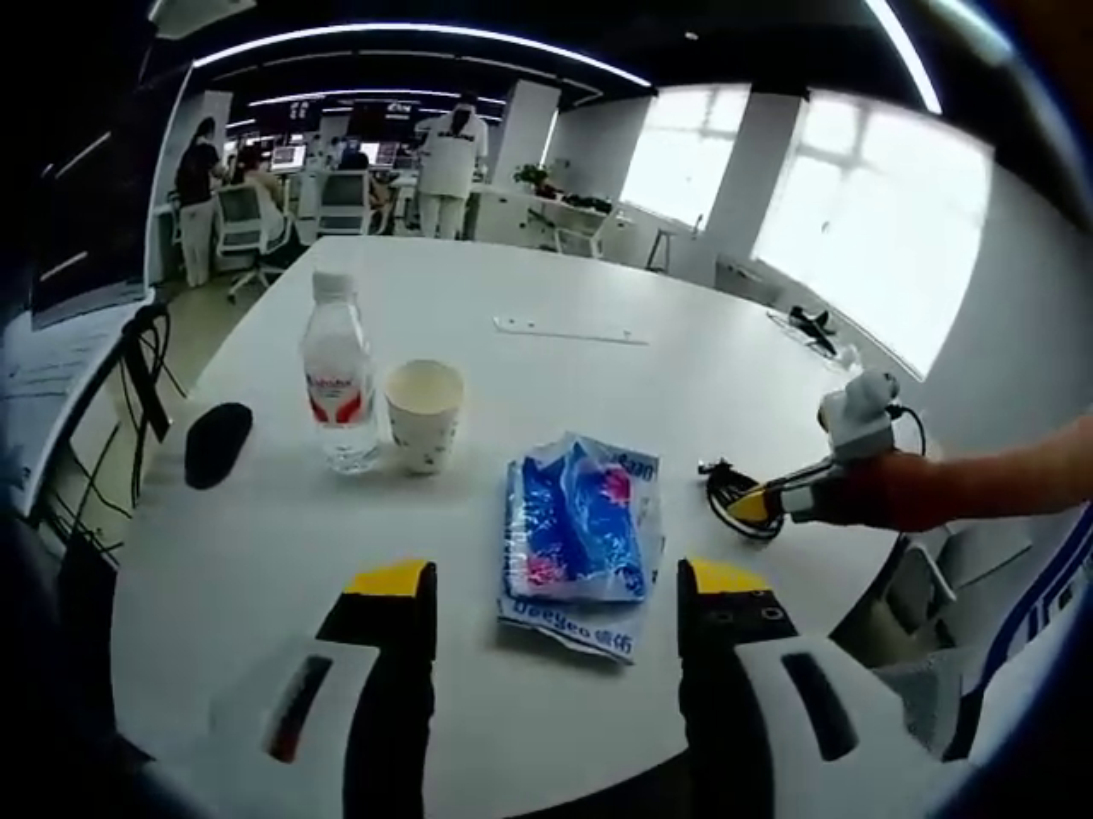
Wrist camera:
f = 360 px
If this photo were flipped left-to-right, on which side would the bottle at x=339, y=371 appear, right or left?
right
Pushing the bottle at x=339, y=371 leftward: does that bring it nearer the image centre?
no
